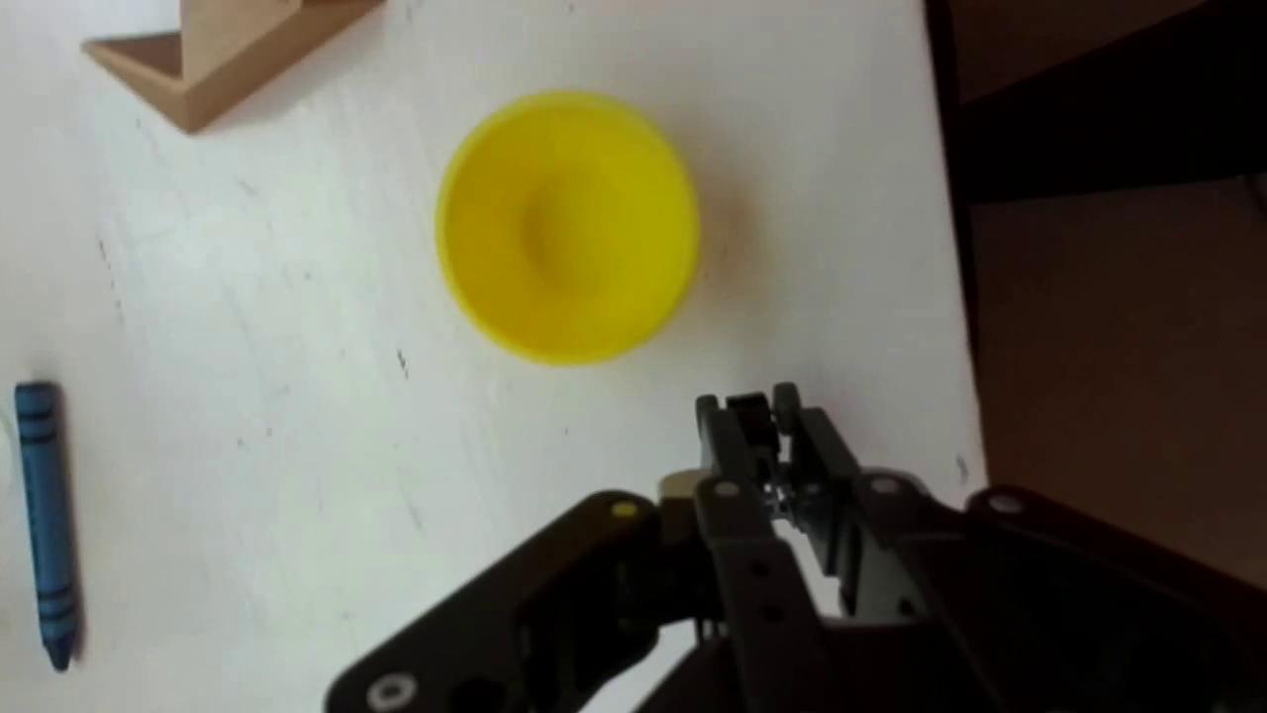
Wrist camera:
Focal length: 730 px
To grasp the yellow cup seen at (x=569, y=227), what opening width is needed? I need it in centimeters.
Roughly 5.9cm.
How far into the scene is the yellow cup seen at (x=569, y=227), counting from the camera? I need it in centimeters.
Roughly 18.7cm.
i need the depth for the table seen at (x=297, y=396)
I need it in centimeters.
Roughly 20.3cm.
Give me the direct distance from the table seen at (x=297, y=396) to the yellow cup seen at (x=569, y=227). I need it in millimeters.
Roughly 91mm.
